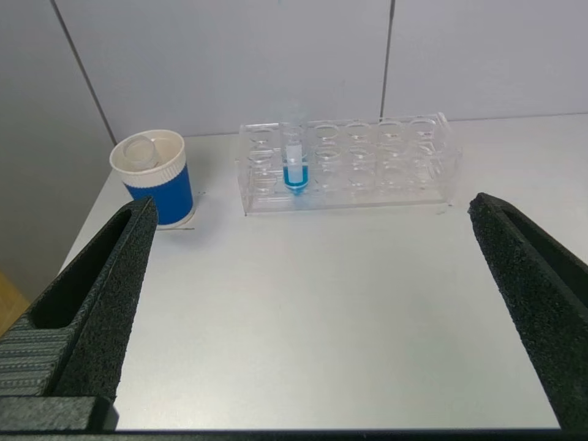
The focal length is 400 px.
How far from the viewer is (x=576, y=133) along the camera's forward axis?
0.56 meters

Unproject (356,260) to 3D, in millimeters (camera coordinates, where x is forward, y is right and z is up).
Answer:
(418, 65, -42)

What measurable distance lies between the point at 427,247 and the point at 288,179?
6.85 inches

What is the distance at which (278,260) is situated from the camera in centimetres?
42.6

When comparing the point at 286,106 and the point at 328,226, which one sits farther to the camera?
the point at 286,106

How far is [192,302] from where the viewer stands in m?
0.40

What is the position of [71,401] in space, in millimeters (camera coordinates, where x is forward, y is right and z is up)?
(61, -35, -29)

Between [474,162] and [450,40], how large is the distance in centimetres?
16.1

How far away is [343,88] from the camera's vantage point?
556 mm

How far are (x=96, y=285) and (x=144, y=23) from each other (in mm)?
508

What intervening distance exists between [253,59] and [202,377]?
0.40 metres

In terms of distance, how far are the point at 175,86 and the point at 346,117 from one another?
252mm

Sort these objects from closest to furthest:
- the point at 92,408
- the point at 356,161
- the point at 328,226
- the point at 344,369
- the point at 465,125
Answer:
the point at 92,408, the point at 344,369, the point at 328,226, the point at 356,161, the point at 465,125

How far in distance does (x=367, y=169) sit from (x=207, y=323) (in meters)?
0.27

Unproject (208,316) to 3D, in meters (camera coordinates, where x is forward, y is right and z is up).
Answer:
(0.384, -0.083, -0.094)

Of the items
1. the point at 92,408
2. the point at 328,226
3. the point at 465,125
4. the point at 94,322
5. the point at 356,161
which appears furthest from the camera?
the point at 465,125

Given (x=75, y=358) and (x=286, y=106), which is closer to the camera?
(x=75, y=358)

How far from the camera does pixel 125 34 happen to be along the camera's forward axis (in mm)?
503

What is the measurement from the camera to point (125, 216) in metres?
0.11

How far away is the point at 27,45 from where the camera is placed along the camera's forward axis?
0.52 m

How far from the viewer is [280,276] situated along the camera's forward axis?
0.41m

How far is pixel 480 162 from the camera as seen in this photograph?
1.723ft

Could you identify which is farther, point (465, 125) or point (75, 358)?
point (465, 125)
